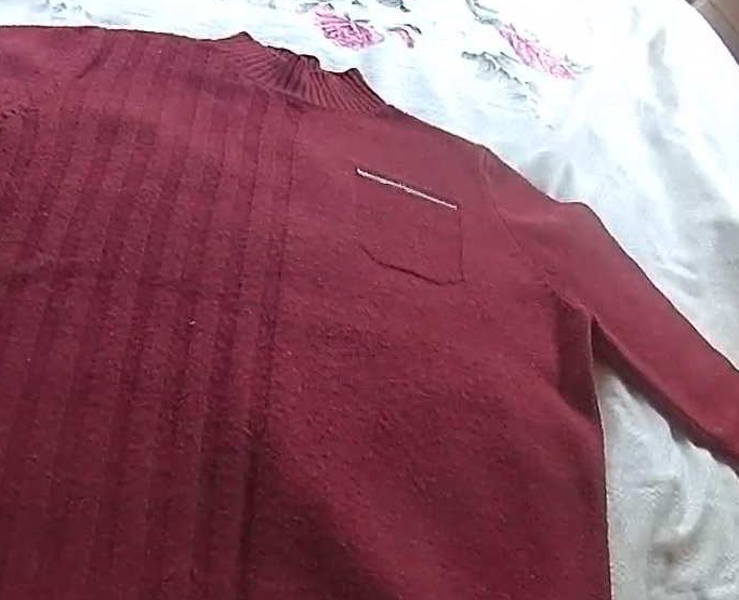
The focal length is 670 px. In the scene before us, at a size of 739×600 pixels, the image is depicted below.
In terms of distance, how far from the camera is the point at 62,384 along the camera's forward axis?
11.55 inches

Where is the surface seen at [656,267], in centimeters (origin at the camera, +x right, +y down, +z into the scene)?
(30.4, -4.8, 66.8)

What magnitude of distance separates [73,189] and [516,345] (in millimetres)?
308

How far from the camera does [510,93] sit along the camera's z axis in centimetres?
73.2

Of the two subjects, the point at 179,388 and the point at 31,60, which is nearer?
the point at 179,388

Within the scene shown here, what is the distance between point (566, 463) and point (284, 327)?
0.205 m

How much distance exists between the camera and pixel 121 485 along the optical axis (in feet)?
0.923

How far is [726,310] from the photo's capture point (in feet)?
2.260

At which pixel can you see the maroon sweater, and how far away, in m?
(193, 447), 0.309 m

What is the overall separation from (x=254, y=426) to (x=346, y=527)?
70mm

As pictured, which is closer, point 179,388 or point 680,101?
point 179,388

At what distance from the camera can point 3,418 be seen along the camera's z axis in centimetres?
26.9

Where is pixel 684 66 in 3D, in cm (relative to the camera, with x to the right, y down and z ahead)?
(53.5, -42.8, 100.9)

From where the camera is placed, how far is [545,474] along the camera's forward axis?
407mm

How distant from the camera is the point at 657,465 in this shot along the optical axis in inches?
18.86

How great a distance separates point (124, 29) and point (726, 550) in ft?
2.145

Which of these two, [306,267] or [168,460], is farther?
[306,267]

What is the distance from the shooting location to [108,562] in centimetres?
25.8
